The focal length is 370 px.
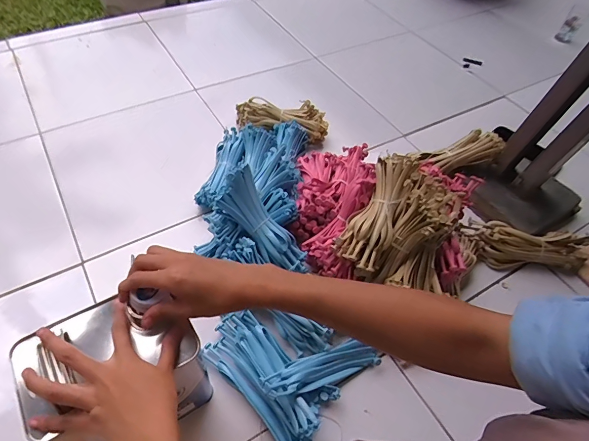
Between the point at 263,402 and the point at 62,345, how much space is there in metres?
0.313

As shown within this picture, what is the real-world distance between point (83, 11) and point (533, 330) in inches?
76.98

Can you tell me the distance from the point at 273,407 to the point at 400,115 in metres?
1.199

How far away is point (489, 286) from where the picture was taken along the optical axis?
2.418 feet

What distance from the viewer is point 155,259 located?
36.1cm

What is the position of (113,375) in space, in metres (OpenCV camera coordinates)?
(-0.161, 0.138, 0.318)

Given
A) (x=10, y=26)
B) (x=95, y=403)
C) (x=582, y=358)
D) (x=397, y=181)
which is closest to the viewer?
(x=582, y=358)

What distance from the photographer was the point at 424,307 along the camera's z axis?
33.8 centimetres

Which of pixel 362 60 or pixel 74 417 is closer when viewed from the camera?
pixel 74 417

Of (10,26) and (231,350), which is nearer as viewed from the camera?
(231,350)

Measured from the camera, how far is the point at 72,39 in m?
1.027

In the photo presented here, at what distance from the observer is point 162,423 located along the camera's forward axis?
0.906 ft

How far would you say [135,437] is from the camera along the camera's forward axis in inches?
10.43

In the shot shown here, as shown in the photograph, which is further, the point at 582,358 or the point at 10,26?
the point at 10,26

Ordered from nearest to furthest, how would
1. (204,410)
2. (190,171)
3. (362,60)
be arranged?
(204,410) → (190,171) → (362,60)

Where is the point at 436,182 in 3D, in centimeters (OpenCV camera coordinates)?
(22.6, -6.1, 62.4)

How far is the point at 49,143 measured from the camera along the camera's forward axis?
2.532ft

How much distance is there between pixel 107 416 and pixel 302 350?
0.350 meters

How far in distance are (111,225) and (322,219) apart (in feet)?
1.700

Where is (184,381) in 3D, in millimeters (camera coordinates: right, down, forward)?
(-132, 193, 437)

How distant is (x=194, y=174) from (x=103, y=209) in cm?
23.8

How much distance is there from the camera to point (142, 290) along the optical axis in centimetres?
36.0

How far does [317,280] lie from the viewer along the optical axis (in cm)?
35.0
